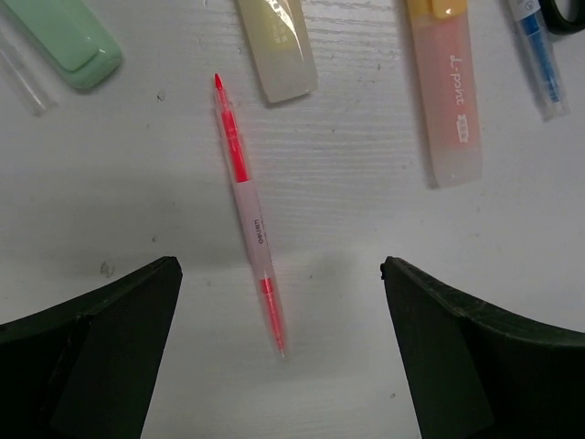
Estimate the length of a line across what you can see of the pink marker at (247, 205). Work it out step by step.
Physical span ≈ 14.2 cm
Edges: (219, 77), (281, 355)
Span in the image = √((281 - 219)² + (355 - 77)²) = 285 px
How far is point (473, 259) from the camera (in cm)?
19.8
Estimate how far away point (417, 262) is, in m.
0.192
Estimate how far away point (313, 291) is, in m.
0.187
